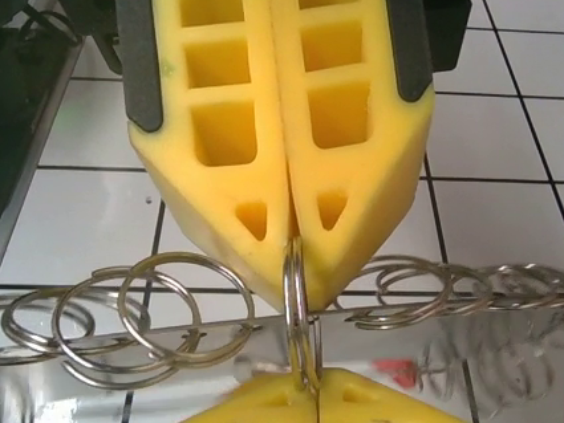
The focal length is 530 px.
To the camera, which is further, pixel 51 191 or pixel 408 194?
pixel 51 191

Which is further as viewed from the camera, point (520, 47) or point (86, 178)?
point (520, 47)

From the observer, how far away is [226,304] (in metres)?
0.34

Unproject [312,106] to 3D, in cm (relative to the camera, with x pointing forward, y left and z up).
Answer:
(8.7, -0.5, 1.7)

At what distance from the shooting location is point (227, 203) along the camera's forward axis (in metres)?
0.08

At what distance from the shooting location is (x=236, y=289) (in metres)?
0.34

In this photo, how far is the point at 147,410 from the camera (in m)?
0.30

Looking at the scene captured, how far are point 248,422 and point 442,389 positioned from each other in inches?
10.55

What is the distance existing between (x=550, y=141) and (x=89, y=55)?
410 millimetres

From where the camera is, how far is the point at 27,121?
0.41 metres

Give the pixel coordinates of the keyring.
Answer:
[297, 302]

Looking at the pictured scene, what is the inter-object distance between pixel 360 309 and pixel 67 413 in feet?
0.57

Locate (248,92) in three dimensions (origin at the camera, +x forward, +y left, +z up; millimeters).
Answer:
(85, 5, 19)

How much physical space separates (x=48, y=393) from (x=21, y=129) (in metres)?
0.21

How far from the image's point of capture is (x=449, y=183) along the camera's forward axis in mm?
401

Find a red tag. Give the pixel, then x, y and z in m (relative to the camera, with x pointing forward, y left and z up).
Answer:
(400, 374), at (0.311, -0.071, -0.098)

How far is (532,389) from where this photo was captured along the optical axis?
30.9cm

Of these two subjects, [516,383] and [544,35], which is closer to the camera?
[516,383]

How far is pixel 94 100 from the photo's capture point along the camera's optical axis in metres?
0.44
